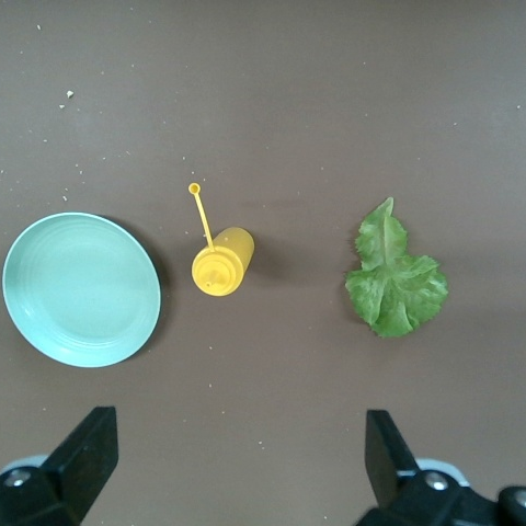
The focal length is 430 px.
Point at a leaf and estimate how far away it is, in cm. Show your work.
Location: (398, 290)
Endpoints: (359, 235), (422, 322)
Apparent size = sqrt((422 - 359)^2 + (322 - 235)^2) = 107 px
Real size ≈ 13.8 cm
Depth = focal length * real size / apparent size = 430 * 13.8 / 107 = 55.5 cm
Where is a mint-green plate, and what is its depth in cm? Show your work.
Location: (81, 289)
Endpoints: (23, 232), (139, 348)
Apparent size = sqrt((139 - 23)^2 + (348 - 232)^2) = 164 px
Real size ≈ 19.9 cm
Depth = focal length * real size / apparent size = 430 * 19.9 / 164 = 52.2 cm
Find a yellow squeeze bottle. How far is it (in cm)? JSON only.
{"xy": [220, 265], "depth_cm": 37.6}
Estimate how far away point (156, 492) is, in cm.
60.8
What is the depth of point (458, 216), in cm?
51.2
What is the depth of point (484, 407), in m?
0.563
